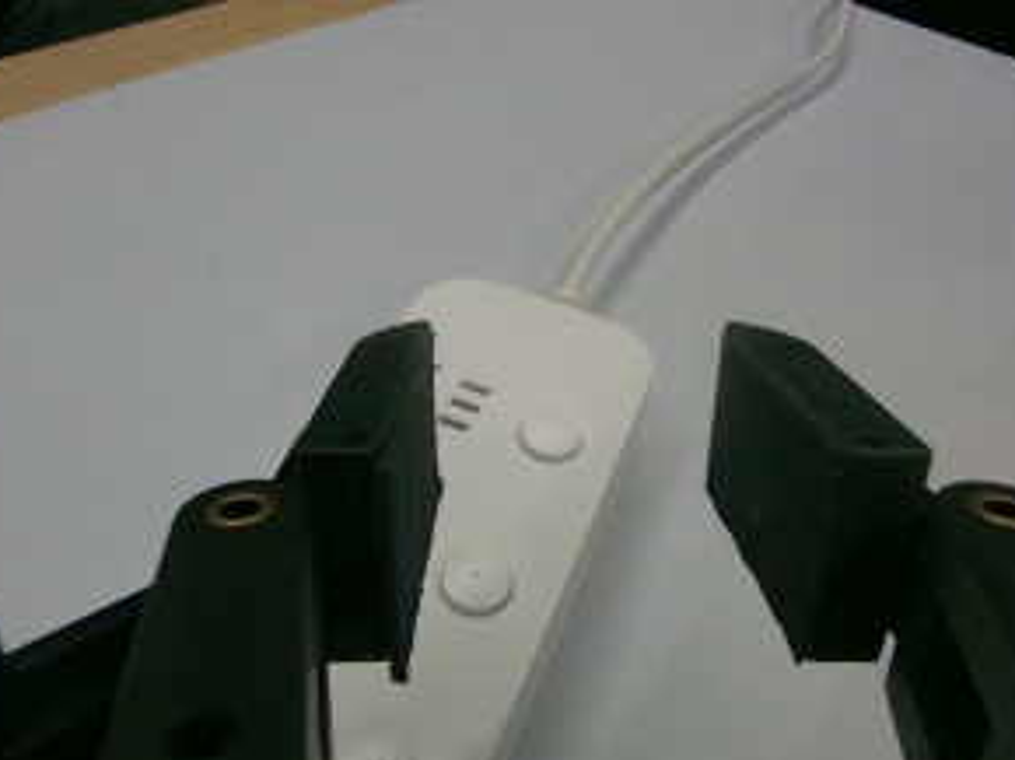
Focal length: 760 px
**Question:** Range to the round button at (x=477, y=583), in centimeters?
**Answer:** ~15.5 centimeters

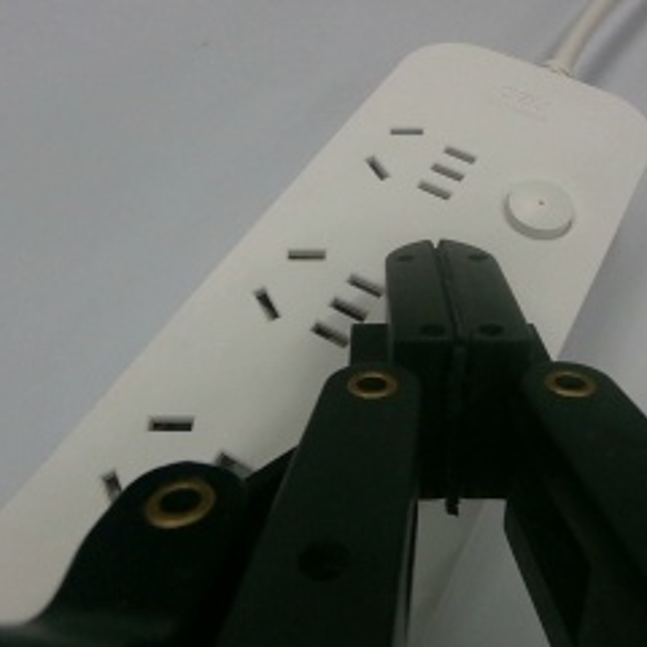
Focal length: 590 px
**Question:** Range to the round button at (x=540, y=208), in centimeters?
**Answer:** ~12.7 centimeters

